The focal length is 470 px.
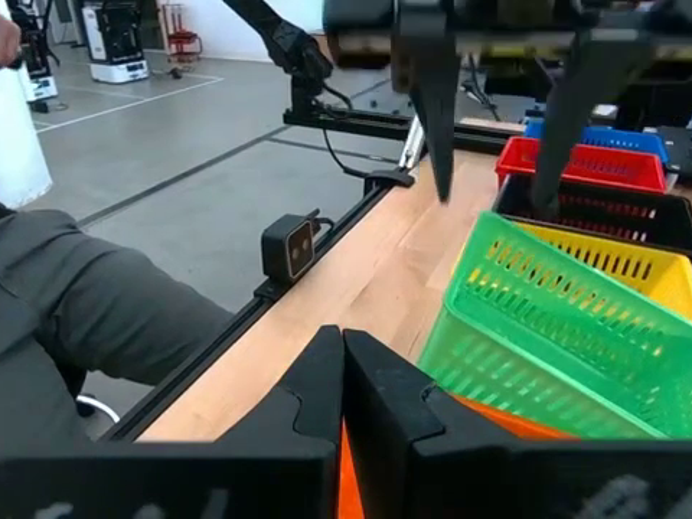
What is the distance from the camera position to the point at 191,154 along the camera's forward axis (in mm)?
2820

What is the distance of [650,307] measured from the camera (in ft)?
0.967

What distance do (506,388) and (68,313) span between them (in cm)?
60.8

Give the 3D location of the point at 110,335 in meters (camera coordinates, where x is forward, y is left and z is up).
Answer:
(0.635, 0.337, -0.108)

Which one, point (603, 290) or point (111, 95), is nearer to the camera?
point (603, 290)

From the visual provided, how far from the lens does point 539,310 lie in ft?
1.075

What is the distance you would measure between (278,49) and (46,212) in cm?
45.8

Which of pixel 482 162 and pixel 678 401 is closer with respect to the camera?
pixel 678 401

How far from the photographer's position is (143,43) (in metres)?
4.679

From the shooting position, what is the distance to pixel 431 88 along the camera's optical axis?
0.227m

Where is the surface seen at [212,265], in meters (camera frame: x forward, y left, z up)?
(1.812, 0.531, -0.026)

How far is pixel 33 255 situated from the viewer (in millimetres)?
617

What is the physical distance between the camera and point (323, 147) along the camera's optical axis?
3001mm

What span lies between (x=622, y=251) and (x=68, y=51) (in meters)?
5.979

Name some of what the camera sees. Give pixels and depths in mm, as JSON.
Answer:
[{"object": "table", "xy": [333, 296], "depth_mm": 407}]

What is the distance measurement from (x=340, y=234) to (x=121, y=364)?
39.5 centimetres

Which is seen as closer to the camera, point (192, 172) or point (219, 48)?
point (192, 172)

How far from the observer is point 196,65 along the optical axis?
4.932 metres
